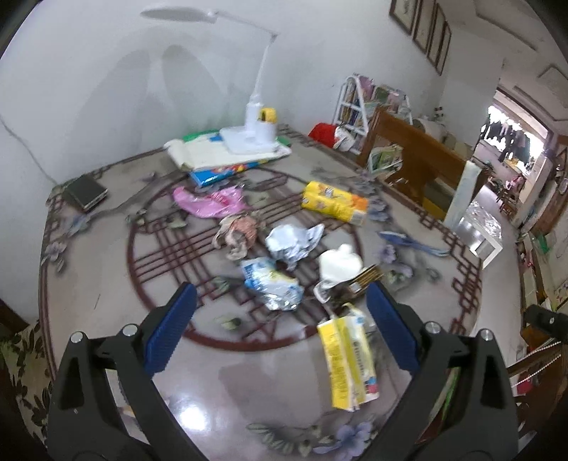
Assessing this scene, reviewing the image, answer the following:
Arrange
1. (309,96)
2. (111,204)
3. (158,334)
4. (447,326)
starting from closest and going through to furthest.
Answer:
(158,334) → (447,326) → (111,204) → (309,96)

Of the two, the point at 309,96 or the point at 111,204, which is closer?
the point at 111,204

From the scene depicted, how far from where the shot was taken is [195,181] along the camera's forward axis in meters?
0.452

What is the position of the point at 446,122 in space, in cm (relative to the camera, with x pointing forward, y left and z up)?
(241.2, -254.1, 155.8)

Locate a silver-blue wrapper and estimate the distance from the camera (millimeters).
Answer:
(273,284), 273 millimeters

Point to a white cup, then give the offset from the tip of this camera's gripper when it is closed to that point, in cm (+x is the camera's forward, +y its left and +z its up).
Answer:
[341,266], offset (12.0, -7.0, -1.8)

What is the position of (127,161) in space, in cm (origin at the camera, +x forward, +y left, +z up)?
(50.4, 45.1, 17.9)

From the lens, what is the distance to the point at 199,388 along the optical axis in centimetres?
18.1

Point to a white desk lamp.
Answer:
[252,124]

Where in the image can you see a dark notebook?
(85, 193)

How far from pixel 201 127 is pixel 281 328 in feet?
2.163

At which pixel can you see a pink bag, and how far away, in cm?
[209,202], 38.0 cm

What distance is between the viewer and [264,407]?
0.586ft

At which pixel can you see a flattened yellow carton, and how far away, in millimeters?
[350,358], 207 millimeters

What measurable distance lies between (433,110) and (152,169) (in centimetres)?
353.8

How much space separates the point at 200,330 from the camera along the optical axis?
0.238 meters

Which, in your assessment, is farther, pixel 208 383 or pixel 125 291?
pixel 125 291

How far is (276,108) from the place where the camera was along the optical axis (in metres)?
0.802

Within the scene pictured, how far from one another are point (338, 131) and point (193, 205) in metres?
0.914

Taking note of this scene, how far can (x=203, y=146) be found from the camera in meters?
0.546

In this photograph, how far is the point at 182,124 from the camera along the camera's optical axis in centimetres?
59.5

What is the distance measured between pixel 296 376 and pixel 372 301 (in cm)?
18.0

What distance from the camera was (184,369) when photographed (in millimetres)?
195
